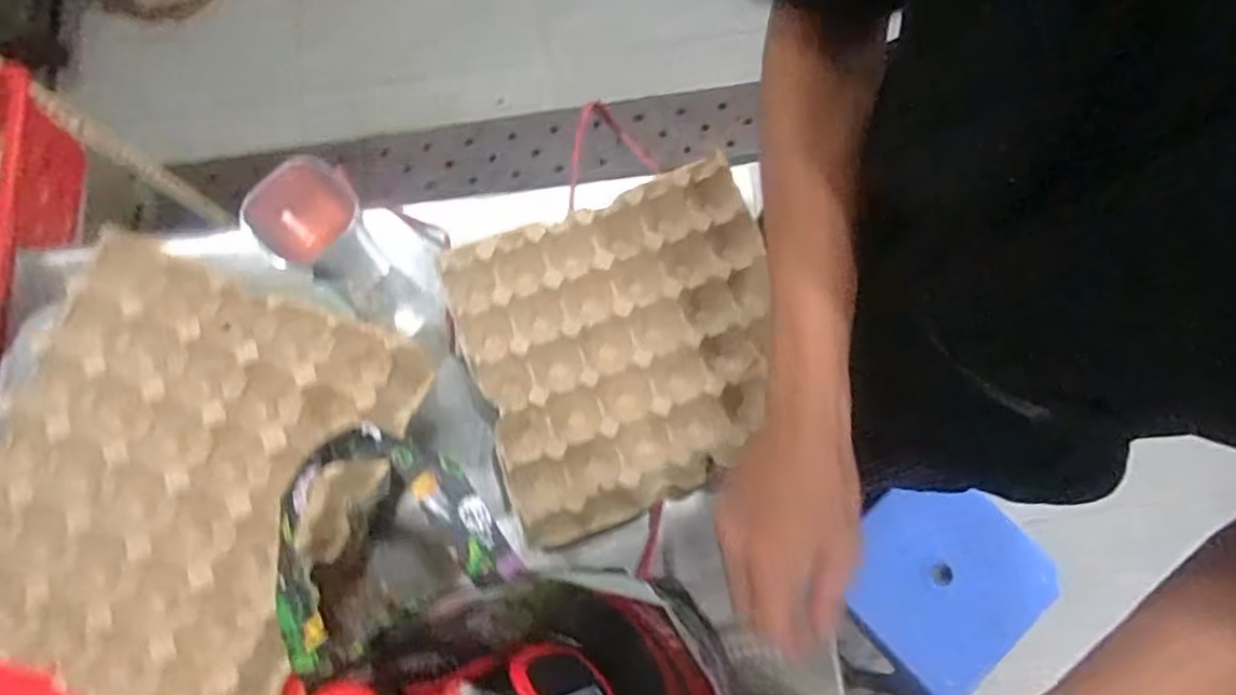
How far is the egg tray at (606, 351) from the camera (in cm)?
66.8
